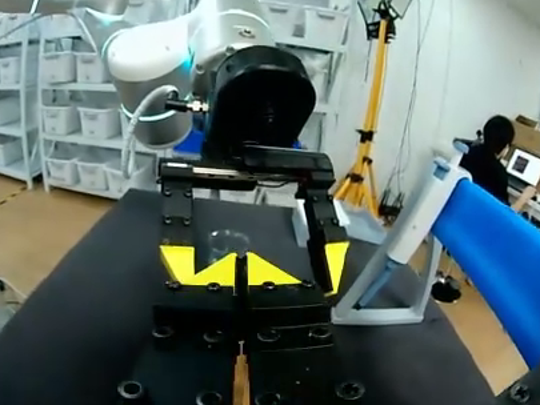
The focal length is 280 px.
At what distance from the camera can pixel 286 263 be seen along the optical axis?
1.783 feet

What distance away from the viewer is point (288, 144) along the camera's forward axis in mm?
218

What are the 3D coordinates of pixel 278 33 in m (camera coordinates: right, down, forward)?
(0.071, -1.079, 1.586)

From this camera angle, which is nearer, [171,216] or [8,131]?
[171,216]

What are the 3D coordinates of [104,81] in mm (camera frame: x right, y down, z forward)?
(-1195, -838, 1642)

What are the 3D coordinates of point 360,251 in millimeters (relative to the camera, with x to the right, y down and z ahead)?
(203, 113, 605)

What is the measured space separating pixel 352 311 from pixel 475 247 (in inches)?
9.92

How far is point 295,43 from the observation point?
5.197 ft

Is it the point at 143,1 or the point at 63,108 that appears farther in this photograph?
the point at 63,108

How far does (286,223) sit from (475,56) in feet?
9.839

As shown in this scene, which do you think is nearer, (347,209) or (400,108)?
(347,209)

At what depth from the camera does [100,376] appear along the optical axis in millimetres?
248

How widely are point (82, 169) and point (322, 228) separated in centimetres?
221.4

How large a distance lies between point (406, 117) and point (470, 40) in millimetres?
1243

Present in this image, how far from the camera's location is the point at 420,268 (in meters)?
1.864

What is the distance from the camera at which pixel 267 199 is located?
2.075 metres

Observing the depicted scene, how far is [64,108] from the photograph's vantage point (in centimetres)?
162.7

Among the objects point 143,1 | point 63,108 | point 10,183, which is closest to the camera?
point 143,1

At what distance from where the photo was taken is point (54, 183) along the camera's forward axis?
1894mm

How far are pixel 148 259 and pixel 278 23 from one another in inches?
65.99

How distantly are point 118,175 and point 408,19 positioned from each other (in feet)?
9.236

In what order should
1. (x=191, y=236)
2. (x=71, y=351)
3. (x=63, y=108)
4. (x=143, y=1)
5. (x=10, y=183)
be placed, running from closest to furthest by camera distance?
(x=191, y=236)
(x=71, y=351)
(x=143, y=1)
(x=63, y=108)
(x=10, y=183)

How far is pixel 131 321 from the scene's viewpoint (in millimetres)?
343
